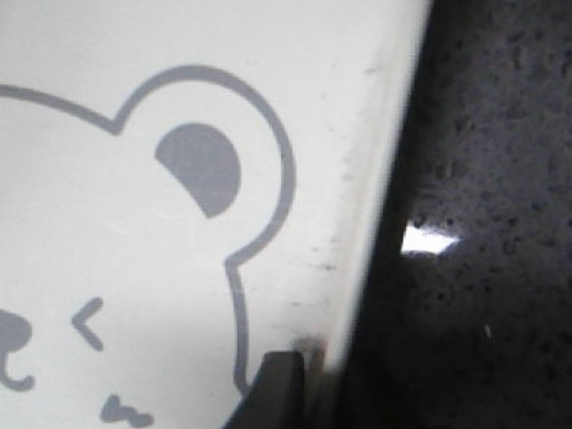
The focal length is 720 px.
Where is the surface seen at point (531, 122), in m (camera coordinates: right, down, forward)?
(0.037, -0.014, 0.106)

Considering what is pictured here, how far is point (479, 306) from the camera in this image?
0.113m

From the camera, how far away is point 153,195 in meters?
0.128

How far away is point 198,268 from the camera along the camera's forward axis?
5.01 inches

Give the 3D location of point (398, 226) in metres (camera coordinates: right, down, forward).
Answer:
(0.018, 0.002, 0.115)

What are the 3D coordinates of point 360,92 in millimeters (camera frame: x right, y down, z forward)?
(12, -20, 114)

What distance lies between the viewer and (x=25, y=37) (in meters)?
0.132

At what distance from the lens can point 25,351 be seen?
0.468 feet

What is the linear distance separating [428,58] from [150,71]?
4.7 cm

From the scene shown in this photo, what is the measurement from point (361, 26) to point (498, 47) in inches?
0.84

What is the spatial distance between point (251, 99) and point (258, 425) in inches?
2.15

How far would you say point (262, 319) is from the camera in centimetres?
12.4

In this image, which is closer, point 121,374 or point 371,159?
point 371,159

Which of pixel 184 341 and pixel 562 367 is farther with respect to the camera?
pixel 184 341

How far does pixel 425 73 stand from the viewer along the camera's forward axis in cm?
11.1

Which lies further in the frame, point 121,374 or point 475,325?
point 121,374

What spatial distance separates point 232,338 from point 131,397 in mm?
25

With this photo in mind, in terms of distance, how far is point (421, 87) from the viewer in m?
0.111

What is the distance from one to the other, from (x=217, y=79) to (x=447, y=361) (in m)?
0.060

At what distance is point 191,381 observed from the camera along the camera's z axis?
0.429 ft
